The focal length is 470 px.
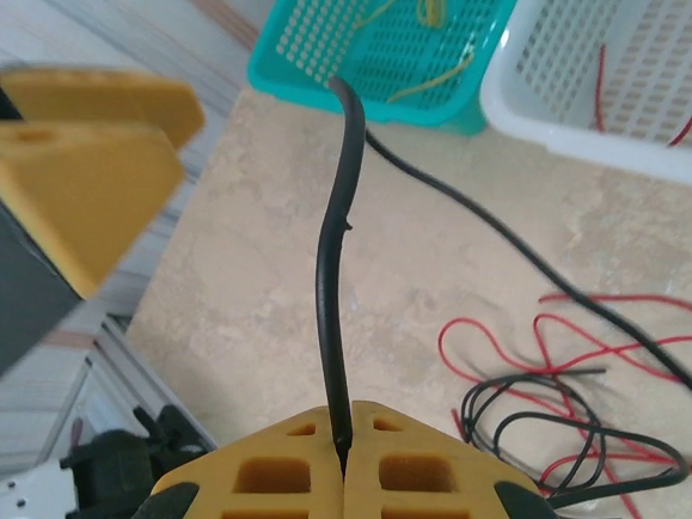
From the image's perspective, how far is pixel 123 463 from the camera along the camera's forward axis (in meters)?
0.423

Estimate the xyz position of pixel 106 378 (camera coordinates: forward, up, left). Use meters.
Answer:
(0.676, -0.172, 0.346)

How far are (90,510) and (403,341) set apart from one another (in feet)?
0.985

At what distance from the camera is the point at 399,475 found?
0.241 ft

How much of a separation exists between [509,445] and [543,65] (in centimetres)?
28.5

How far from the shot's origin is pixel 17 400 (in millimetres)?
672

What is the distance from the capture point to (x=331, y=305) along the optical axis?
7.3 cm

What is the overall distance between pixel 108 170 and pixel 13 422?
764 mm

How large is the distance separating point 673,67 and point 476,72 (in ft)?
0.510

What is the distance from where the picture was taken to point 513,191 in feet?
1.325

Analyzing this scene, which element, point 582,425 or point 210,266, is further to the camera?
point 210,266

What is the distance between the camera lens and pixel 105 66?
1.932ft

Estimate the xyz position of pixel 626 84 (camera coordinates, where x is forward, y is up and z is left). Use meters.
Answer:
(0.366, 0.137, -0.220)

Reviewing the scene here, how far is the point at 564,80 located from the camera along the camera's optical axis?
1.185 ft

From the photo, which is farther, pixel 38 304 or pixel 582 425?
pixel 582 425

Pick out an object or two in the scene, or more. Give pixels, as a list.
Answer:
- black cable (336, 273)

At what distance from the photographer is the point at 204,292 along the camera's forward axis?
23.67 inches

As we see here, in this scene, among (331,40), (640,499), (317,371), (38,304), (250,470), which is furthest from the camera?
(331,40)
